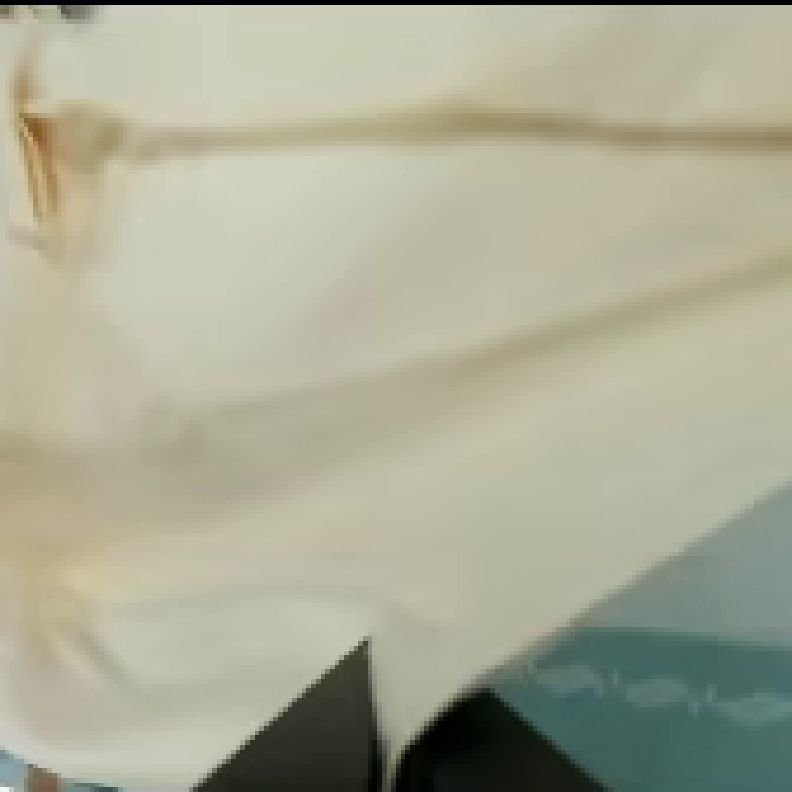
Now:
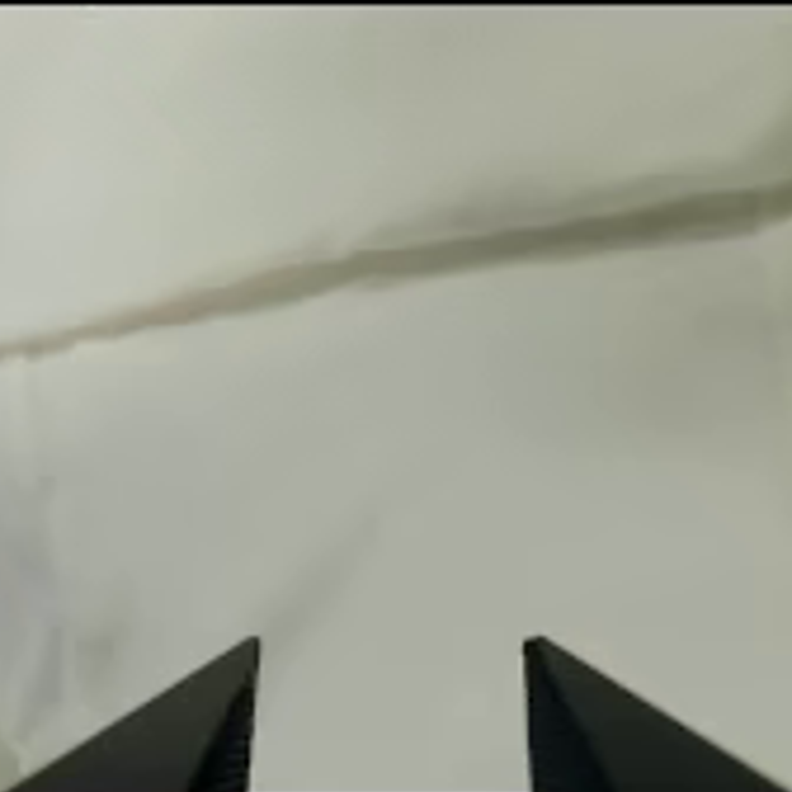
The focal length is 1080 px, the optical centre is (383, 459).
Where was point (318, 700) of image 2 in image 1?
out of view
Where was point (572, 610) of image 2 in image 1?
out of view
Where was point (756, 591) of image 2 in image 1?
out of view
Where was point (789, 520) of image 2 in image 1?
out of view
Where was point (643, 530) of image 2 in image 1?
out of view
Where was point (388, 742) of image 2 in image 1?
out of view
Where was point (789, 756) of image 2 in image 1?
out of view
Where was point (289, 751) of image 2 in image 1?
out of view
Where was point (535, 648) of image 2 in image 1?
on the gripper
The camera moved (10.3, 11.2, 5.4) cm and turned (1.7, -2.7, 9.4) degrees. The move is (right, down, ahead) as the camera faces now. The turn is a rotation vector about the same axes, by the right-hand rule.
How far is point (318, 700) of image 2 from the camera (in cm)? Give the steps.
In image 1: out of view, so can't triangulate
Depth by eye: about 35.1 cm
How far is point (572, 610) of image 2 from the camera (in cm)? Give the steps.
In image 1: out of view, so can't triangulate
Depth by eye: about 27.3 cm
